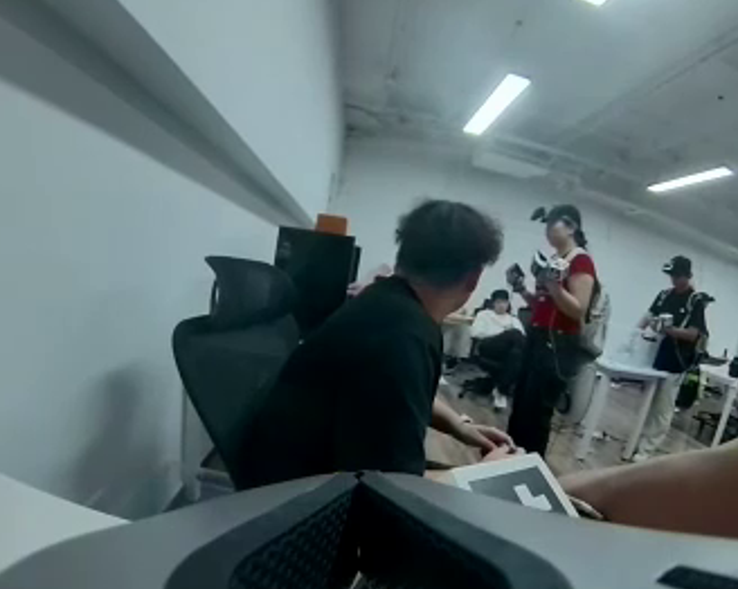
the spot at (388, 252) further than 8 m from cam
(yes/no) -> no
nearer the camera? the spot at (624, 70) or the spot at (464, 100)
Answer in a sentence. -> The spot at (624, 70) is closer.
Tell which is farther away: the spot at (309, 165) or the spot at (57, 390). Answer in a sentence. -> The spot at (309, 165) is the farther one.
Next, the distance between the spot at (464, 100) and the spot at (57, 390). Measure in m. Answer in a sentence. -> That's roughly 4.28 m.
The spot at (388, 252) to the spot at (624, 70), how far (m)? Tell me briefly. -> Around 3.41 m, point to point.
